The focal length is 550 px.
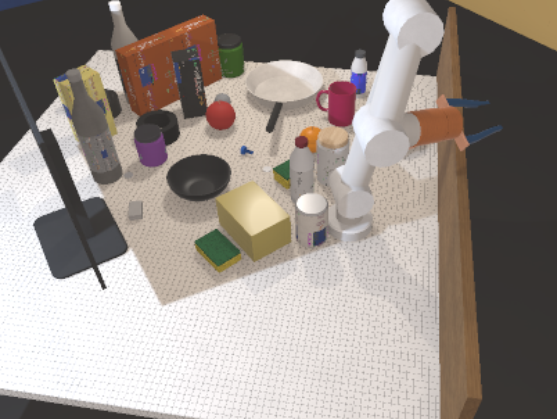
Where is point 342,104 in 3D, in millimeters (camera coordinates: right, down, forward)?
(181, -293, 1542)

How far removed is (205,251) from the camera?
1229mm

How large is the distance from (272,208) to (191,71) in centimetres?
54.4

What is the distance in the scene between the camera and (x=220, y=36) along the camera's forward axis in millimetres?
1768

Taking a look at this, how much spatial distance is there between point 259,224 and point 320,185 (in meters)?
0.275

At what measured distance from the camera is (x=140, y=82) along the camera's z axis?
1.598 metres

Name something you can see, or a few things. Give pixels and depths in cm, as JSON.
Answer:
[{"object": "bowl", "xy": [198, 176], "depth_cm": 144.8}, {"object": "box", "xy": [157, 68], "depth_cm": 161.3}, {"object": "bottle", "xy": [93, 133], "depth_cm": 134.4}, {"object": "jar", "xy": [150, 144], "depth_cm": 143.9}]

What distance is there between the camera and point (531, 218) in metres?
2.290

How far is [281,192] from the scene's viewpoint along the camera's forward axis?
4.601 feet

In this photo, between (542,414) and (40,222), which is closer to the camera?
(40,222)

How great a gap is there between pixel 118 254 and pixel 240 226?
0.948 feet

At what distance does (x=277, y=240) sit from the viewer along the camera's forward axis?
124.2cm

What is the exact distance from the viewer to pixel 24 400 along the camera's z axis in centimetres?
180.8

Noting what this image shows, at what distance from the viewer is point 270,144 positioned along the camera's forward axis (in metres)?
1.545

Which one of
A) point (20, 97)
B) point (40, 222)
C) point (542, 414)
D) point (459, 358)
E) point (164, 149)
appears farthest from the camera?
point (542, 414)

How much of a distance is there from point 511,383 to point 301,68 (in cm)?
123.5

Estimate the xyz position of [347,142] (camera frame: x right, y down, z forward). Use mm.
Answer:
(166, -163, 1329)

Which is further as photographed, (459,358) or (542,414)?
(542,414)
